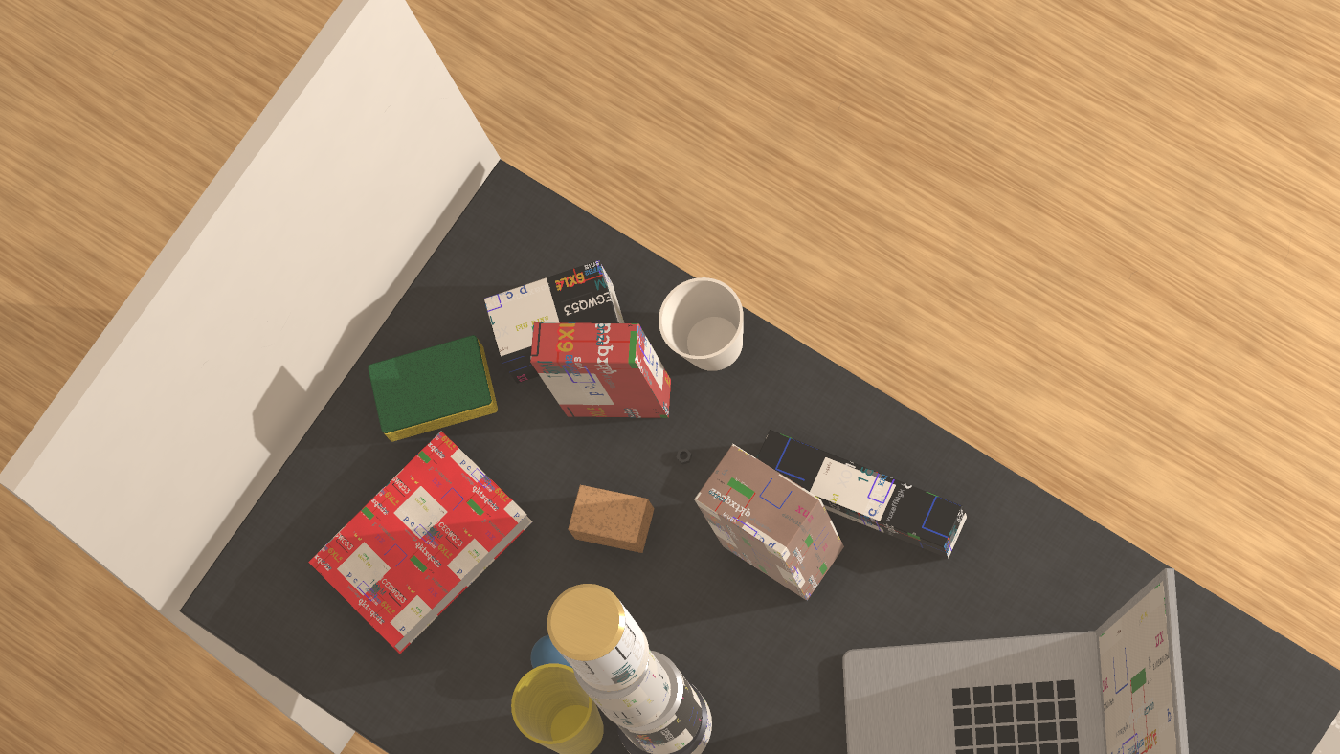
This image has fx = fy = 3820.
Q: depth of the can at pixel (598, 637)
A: ~3.16 m
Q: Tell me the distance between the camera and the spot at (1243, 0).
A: ~4.39 m
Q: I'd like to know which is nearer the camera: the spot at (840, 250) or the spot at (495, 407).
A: The spot at (495, 407)
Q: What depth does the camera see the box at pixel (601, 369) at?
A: ~3.49 m
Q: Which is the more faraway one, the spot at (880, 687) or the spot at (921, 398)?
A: The spot at (921, 398)
